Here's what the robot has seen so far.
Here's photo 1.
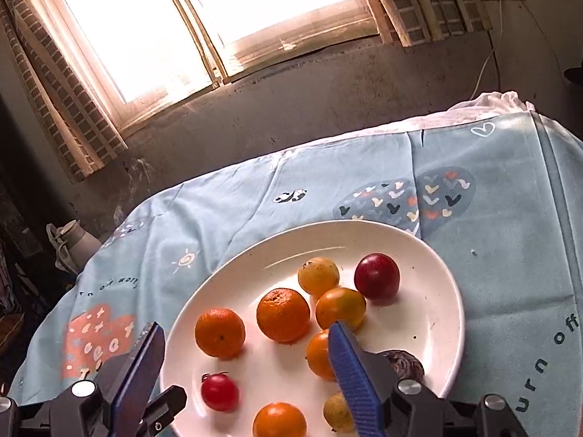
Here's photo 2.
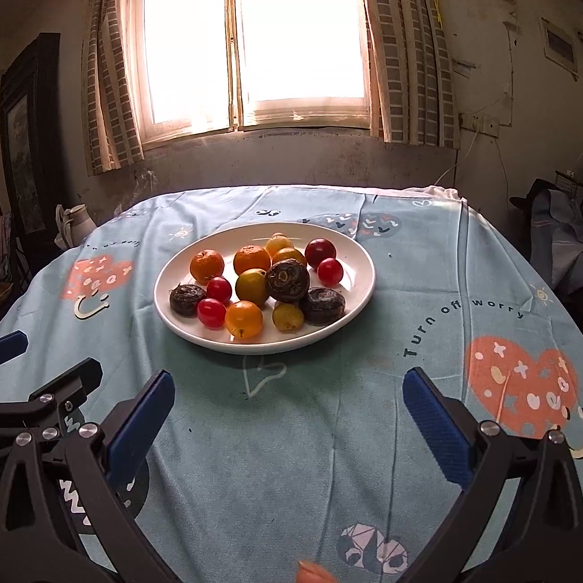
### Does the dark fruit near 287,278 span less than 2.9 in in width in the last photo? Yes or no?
yes

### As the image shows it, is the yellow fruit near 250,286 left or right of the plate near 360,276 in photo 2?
left

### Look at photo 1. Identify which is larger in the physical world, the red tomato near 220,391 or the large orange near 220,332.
the large orange

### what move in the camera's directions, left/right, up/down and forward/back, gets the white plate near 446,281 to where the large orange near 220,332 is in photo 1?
left by 6.9 in; down by 2.0 in; forward by 2.7 in

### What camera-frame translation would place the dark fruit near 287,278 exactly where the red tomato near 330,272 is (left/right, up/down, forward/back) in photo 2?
right by 1.8 in; up by 0.4 in; forward by 1.9 in

